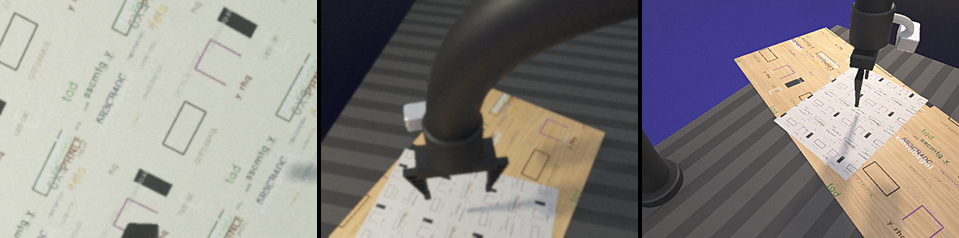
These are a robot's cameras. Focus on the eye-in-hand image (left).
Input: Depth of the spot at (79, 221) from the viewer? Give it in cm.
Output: about 19.0 cm
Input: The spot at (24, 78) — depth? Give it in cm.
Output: about 18.1 cm
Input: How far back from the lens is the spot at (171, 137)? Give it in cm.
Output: about 17.6 cm
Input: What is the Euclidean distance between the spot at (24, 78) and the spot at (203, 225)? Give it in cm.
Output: about 10.9 cm
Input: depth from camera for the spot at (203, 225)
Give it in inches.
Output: about 7.1 in
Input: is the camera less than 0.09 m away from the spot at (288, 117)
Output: nope
